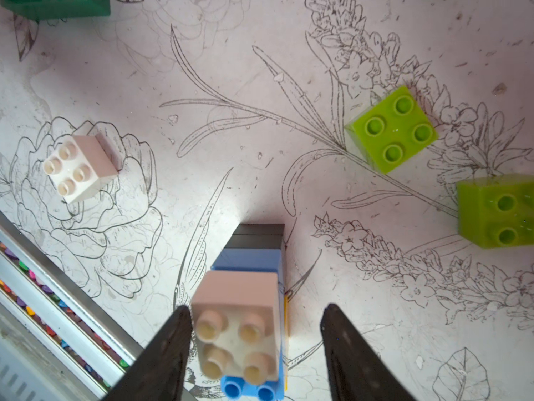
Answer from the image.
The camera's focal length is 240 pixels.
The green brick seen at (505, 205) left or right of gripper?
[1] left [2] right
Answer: 2
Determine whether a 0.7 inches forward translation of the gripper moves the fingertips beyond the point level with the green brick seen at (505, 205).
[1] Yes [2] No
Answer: 2
